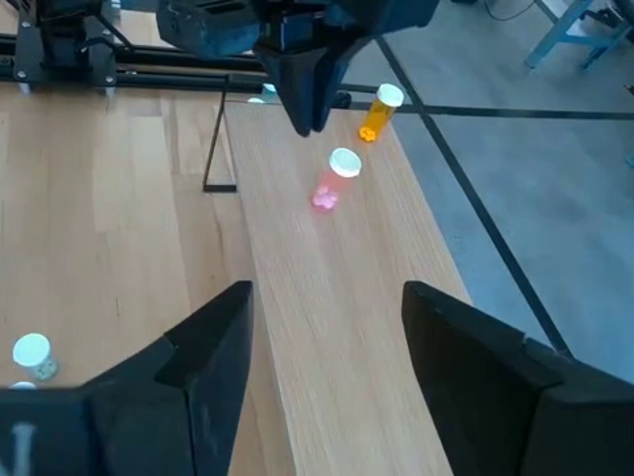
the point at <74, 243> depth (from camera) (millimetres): 452
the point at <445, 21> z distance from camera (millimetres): 3094
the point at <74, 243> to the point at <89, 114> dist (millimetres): 208
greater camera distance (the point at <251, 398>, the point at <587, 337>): point at <587, 337>
